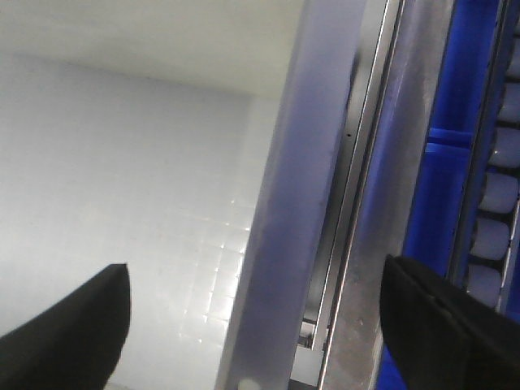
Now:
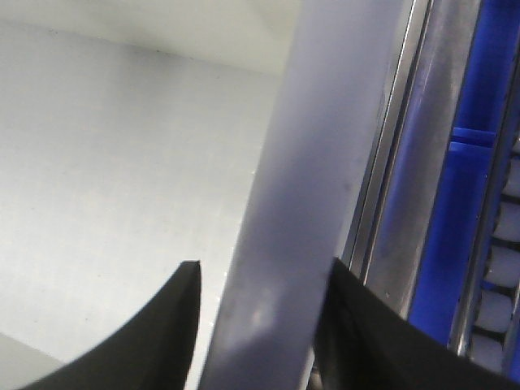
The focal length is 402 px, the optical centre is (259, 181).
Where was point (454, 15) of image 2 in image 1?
[426, 22]
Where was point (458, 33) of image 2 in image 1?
[430, 42]
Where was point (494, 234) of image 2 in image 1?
[470, 252]
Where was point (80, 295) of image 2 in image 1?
hidden
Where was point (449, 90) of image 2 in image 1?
[422, 103]
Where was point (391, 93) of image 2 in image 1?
[363, 107]
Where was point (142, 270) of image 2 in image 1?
hidden
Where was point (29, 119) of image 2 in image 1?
out of view
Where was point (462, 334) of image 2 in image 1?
hidden
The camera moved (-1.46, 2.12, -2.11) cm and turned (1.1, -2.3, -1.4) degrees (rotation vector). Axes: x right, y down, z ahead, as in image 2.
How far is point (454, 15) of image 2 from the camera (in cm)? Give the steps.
Match in image 1: (426, 22)
Lens distortion: small
Corrected for the turn = (426, 22) rotated by (-1.1, 2.3, 1.4) degrees = (448, 32)
Parallax in y = 32 - 15 = 17 px
Pixels from centre = 32 - 181 = -149 px
Depth = (focal length * move down - pixels from centre * move ahead) / parallax = (402 * 2.12 - (-149) * (-2.11)) / 17 = (852.24 - 314.39) / 17 = 537.85 / 17 = 31.6 cm
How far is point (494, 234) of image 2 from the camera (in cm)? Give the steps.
Match in image 1: (470, 252)
Lens distortion: small
Corrected for the turn = (470, 252) rotated by (-1.1, 2.3, 1.4) degrees = (490, 267)
Parallax in y = 267 - 234 = 33 px
Pixels from centre = 267 - 181 = 86 px
Depth = (focal length * move down - pixels from centre * move ahead) / parallax = (402 * 2.12 - 86 * (-2.11)) / 33 = (852.24 - (-181.46)) / 33 = 1033.7 / 33 = 31.3 cm
